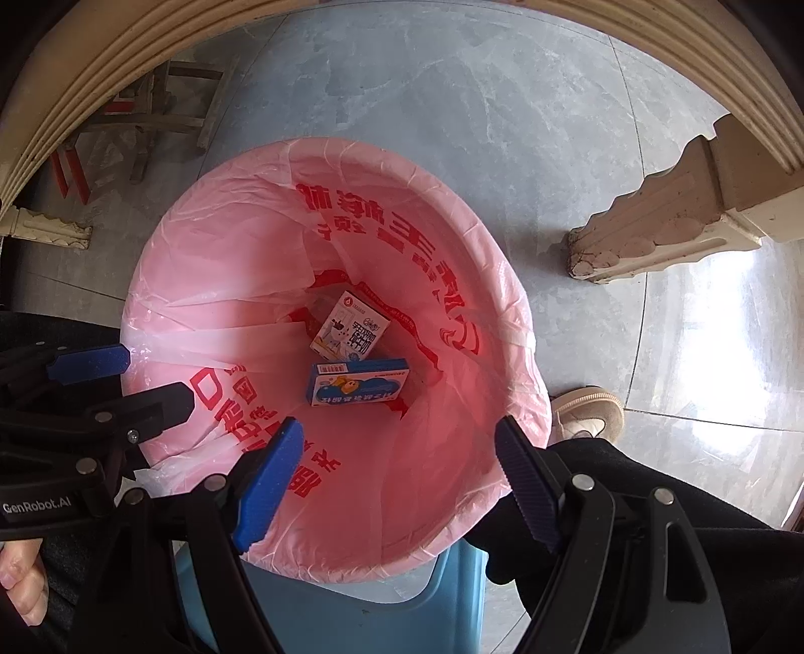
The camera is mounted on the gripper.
ok so the pink bag and the shoe, which one is further away from the camera in this shot
the shoe
How far back from the lens is the white carton?
about 35.5 cm
What's the biggest dimension of the blue box?
about 11.4 cm
Q: distance between the blue box located at (358,381) and the shoe located at (588,410)?
about 28.0 cm
Not the pixel distance, the real one: how far is the white carton located at (350,327) from the bin located at (369,511)?
about 21.7 cm
